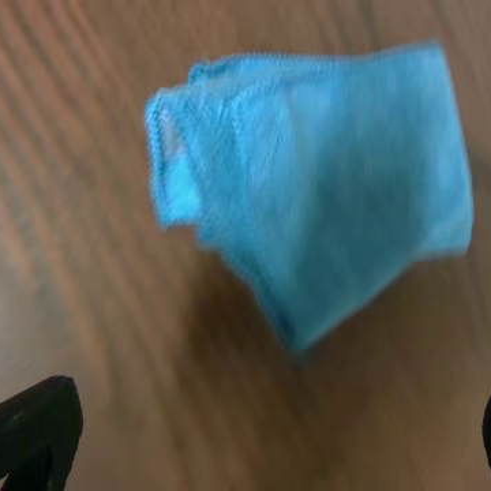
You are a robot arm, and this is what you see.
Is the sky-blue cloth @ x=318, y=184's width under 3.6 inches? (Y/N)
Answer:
N
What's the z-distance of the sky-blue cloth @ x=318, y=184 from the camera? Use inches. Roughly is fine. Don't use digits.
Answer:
eight inches
